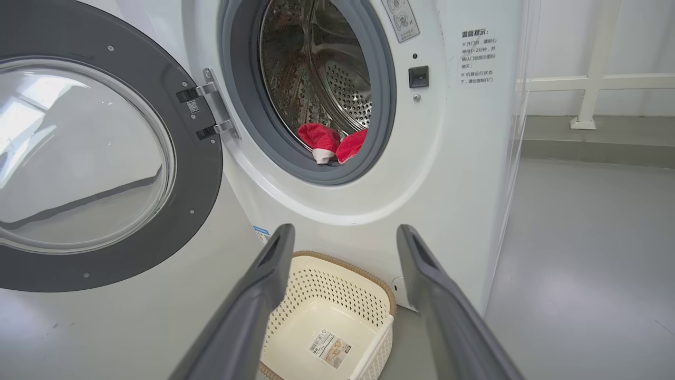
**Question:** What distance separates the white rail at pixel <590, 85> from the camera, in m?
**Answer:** Close to 0.814 metres.

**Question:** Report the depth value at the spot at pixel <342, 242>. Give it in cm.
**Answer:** 53.5 centimetres or so.

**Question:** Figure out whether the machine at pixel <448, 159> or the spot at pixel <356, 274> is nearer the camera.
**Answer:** Should be the machine at pixel <448, 159>.

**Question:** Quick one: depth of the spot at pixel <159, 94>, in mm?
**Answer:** Approximately 446 millimetres.

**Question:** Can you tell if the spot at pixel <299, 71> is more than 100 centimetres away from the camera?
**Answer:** no

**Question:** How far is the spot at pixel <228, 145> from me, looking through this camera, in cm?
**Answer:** 58.8 centimetres from the camera.

